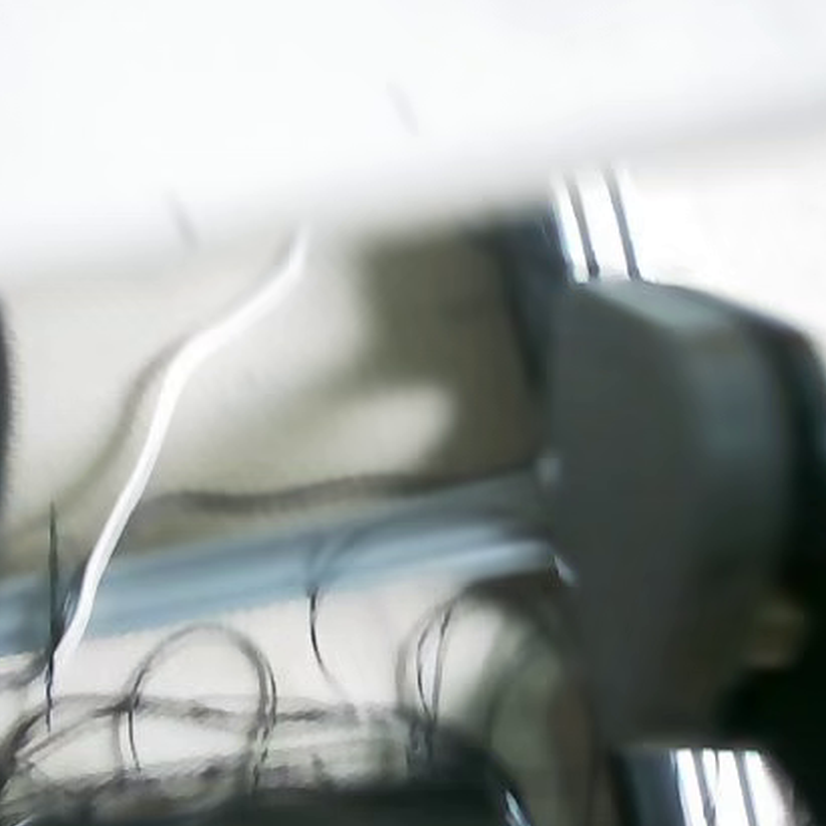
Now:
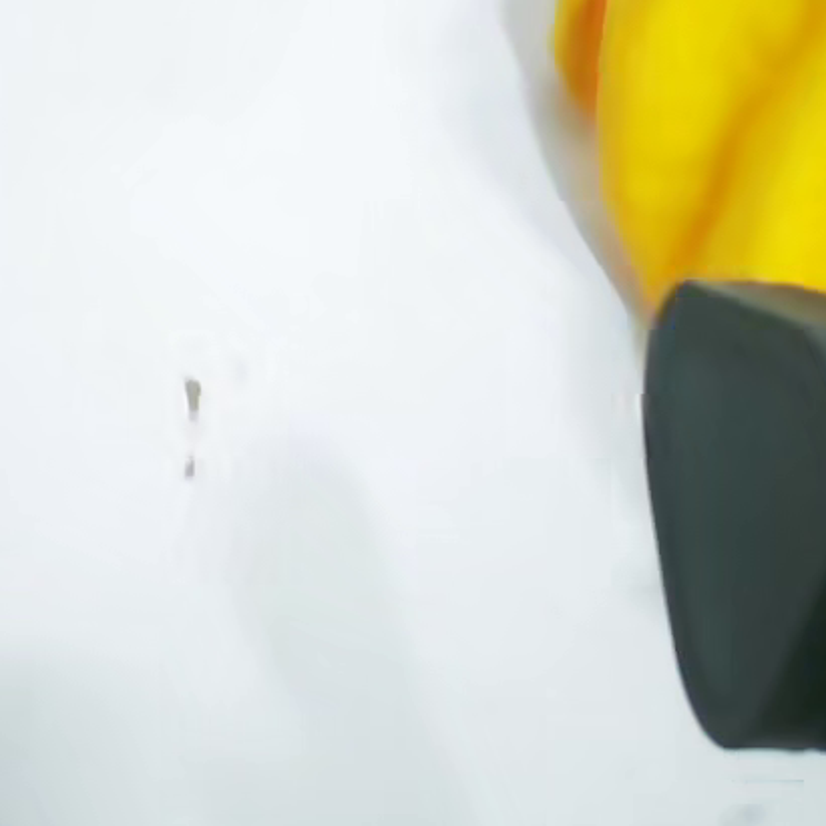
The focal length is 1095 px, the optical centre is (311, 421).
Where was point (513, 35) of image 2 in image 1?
out of view
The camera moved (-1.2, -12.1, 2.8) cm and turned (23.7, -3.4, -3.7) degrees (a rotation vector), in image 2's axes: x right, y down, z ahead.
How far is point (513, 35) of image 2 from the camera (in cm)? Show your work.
Same point in image 1: out of view, so can't triangulate
Estimated depth ≈ 26.2 cm
